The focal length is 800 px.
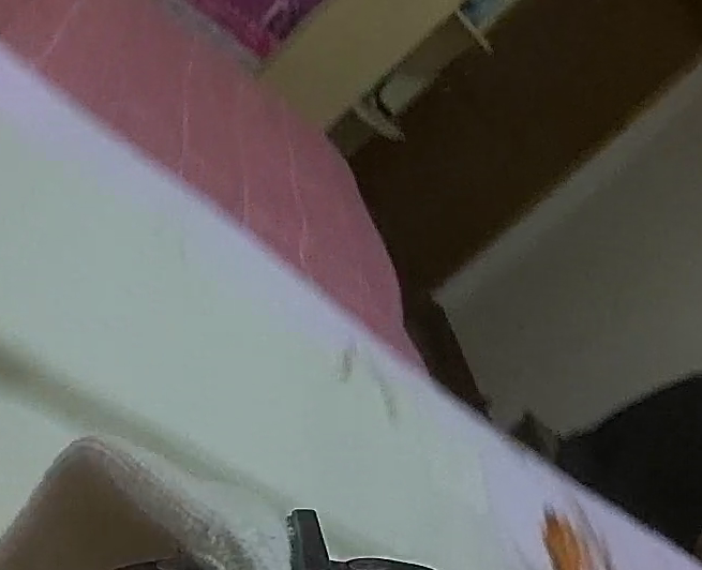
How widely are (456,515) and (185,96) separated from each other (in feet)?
4.35

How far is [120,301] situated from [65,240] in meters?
0.04

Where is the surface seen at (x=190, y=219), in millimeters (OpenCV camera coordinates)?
(-97, -41, 484)

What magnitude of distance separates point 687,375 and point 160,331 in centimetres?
301.1

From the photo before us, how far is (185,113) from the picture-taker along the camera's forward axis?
155.9 cm

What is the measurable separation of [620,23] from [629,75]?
0.927ft

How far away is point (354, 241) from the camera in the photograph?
1.85 m

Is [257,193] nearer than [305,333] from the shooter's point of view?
No

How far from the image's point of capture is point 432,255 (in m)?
3.95

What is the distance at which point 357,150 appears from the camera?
11.308 feet

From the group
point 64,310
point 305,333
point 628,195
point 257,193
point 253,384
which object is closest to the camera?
point 64,310

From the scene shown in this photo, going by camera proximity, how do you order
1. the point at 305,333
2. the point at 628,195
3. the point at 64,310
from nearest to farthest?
1. the point at 64,310
2. the point at 305,333
3. the point at 628,195

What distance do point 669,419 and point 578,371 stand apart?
28.23 inches

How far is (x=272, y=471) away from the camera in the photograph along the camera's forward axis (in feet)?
1.19

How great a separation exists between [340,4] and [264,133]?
1.00 meters

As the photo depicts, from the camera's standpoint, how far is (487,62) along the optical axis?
341.0 centimetres

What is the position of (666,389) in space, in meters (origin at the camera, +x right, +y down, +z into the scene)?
(1.158, 0.365, 2.776)

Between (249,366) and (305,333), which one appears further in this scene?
(305,333)

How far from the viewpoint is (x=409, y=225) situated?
12.507ft

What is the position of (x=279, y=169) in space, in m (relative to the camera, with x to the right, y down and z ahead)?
(-0.157, -0.256, 1.773)

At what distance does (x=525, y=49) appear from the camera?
11.205ft

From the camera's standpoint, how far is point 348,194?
2.15 metres
